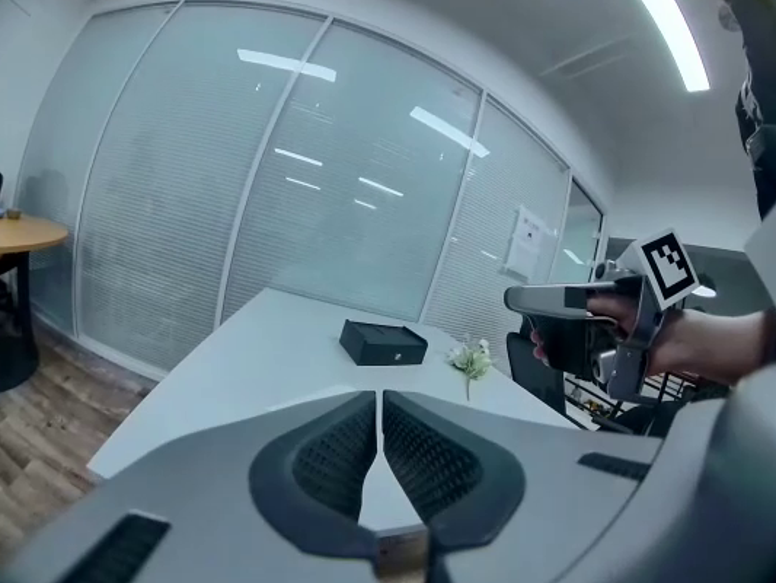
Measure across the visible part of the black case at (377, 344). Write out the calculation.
Real span ≈ 28.6 cm
Opposite edges: (339, 340), (426, 351)
Span in the image = √((426 - 339)² + (351 - 340)²) = 88 px
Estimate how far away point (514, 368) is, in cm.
102.8
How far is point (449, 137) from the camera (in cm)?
123.9
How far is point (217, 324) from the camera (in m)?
1.025
